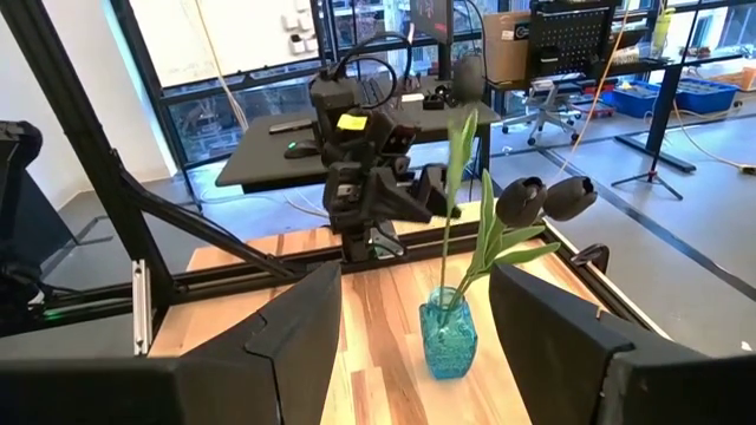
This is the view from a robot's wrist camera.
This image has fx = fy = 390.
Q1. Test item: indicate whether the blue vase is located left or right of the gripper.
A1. Right.

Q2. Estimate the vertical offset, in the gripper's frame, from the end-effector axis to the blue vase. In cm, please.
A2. Down: 25 centimetres.

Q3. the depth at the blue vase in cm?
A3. 47 centimetres.

